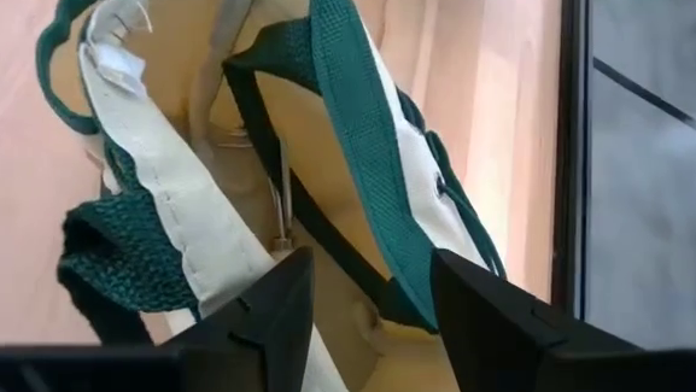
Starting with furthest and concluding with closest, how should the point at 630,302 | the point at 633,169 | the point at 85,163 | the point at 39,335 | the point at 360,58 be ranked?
the point at 633,169, the point at 630,302, the point at 85,163, the point at 39,335, the point at 360,58

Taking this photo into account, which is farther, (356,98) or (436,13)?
(436,13)

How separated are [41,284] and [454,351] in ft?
0.595

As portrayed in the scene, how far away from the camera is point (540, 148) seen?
1.123 feet

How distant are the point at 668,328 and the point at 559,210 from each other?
1991 millimetres

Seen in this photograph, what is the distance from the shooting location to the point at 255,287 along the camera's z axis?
7.8 cm

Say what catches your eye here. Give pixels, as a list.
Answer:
- thin metal rod (287,198)

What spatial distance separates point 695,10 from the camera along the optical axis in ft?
8.227

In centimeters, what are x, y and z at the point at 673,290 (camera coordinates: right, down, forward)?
(151.7, 43.9, 183.6)

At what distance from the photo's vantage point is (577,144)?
34.0 cm

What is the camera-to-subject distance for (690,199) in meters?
2.055

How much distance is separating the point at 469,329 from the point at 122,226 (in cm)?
7.7

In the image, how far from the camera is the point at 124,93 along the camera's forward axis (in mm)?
94

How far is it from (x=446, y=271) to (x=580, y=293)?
0.277 m

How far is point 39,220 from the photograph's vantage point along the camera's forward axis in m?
0.176

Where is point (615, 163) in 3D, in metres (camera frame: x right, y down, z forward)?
(1.238, -0.150, 1.826)

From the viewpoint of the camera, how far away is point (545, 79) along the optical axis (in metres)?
0.364

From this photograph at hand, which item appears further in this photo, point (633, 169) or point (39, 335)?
point (633, 169)
